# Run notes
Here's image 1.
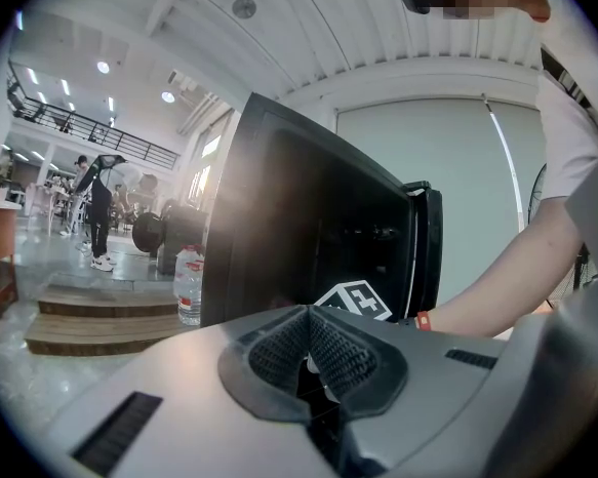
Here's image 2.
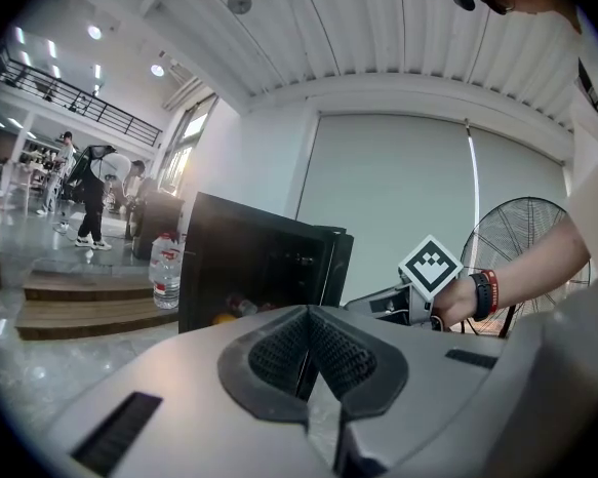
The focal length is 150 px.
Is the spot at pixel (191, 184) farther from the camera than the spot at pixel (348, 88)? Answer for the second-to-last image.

Yep.

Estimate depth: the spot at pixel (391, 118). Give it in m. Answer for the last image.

1.35 m.

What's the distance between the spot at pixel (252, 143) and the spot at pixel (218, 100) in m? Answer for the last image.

3.41 m.

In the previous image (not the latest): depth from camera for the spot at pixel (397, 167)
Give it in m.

1.23 m.

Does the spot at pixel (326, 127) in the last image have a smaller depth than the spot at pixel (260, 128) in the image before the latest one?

Nope.

